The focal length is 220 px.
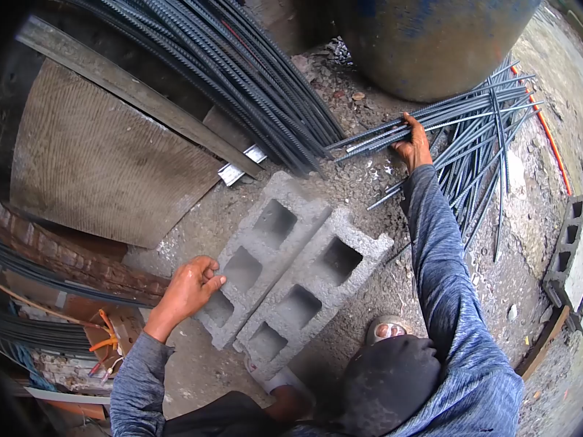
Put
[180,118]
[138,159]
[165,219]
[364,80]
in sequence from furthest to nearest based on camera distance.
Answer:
[165,219] → [364,80] → [138,159] → [180,118]

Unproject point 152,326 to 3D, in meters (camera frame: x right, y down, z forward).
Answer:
(-0.223, 0.170, 0.274)

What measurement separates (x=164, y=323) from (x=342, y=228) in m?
0.337

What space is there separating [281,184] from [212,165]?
244 millimetres

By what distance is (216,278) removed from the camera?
39.7cm

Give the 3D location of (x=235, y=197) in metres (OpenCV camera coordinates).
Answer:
(-0.161, -0.060, 0.624)

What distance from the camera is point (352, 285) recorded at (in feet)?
1.199

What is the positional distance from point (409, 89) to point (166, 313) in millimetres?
716

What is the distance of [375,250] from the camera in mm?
357

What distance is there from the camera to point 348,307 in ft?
1.768

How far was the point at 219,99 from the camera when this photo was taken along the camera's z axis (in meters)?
0.350

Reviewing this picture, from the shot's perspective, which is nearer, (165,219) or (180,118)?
(180,118)

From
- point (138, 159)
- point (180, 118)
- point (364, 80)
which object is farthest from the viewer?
point (364, 80)

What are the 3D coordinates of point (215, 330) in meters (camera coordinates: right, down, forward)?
(-0.168, 0.239, 0.421)

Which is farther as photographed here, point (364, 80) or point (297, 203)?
point (364, 80)

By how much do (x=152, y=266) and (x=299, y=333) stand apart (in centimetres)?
60.0

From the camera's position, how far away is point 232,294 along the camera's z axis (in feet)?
1.366

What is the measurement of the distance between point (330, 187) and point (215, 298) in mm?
403

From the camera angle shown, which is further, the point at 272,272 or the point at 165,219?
the point at 165,219

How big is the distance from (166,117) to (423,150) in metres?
0.522

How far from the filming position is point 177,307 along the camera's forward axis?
302 millimetres

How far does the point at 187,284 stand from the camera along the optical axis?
1.077 ft

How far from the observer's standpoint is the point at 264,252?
0.406m
